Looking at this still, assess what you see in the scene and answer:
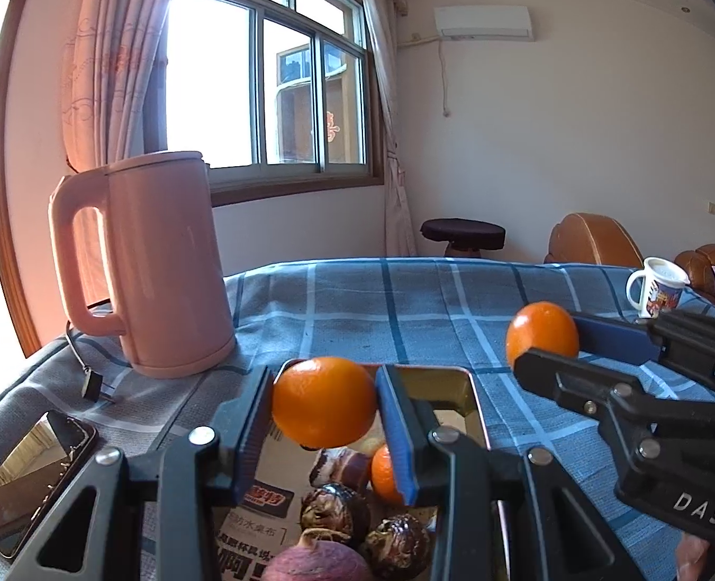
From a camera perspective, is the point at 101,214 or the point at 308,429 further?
the point at 101,214

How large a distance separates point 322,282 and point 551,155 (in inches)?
94.70

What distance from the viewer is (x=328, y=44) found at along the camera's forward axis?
1.646 meters

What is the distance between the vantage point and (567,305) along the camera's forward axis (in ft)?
1.421

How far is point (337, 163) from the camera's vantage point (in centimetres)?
204.4

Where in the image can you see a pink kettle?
(148, 264)

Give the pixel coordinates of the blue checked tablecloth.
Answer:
[386, 311]

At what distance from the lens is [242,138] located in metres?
1.294

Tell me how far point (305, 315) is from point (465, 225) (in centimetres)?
202.0

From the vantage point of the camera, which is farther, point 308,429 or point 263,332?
point 263,332

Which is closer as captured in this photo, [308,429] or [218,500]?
[218,500]

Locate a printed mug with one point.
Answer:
(655, 288)

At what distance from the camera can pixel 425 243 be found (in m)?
2.585

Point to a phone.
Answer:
(32, 481)

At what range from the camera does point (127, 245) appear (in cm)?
24.6

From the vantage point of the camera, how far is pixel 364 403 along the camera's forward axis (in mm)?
110

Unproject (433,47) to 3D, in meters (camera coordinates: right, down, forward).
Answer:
(0.690, -1.996, 2.070)

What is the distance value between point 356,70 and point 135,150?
1.848 m

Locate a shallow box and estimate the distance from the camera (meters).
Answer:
(471, 396), 0.223 meters

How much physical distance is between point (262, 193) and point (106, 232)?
1.177 metres

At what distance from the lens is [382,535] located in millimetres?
128

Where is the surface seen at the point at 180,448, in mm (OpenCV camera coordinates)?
(-44, 41, 66)
